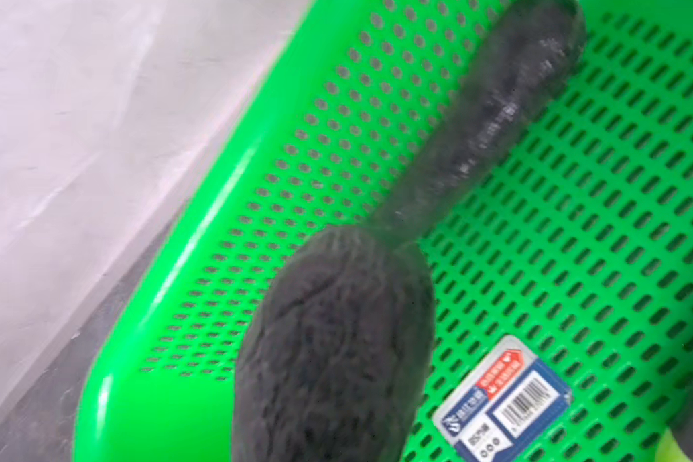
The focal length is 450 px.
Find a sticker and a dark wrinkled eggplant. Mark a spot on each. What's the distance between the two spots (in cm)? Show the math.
Sticker: pixel (509, 398), depth ≈ 20.0 cm
Dark wrinkled eggplant: pixel (527, 55), depth ≈ 18.3 cm
Offset in the image plane ≈ 13.5 cm
Depth offset = 20.0 − 18.3 = 1.7 cm
Straight-line distance = √(offset in the image plane² + depth offset²) = √(13.5² + 1.7²) = 13.6 cm
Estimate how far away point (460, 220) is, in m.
0.225
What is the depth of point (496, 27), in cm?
19.4
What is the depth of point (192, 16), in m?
0.282
